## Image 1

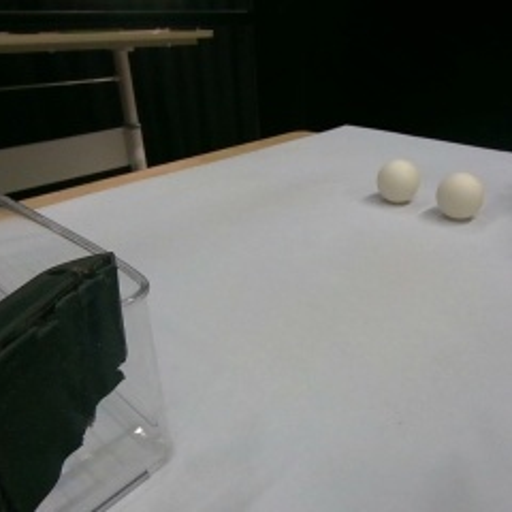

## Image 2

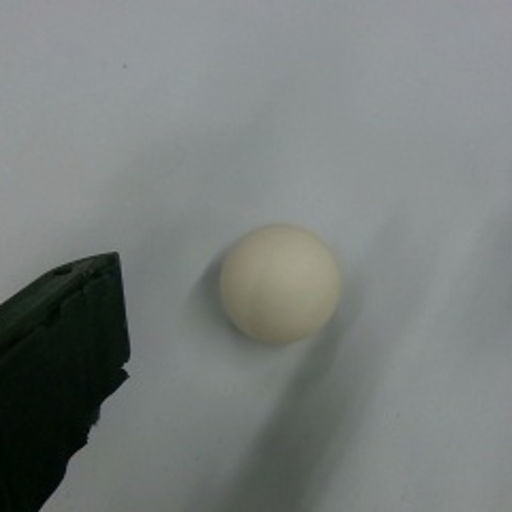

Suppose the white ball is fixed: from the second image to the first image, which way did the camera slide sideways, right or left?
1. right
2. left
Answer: 2. left
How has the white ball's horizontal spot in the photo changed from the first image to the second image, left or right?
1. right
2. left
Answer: 2. left
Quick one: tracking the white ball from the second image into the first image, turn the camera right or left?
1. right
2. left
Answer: 1. right
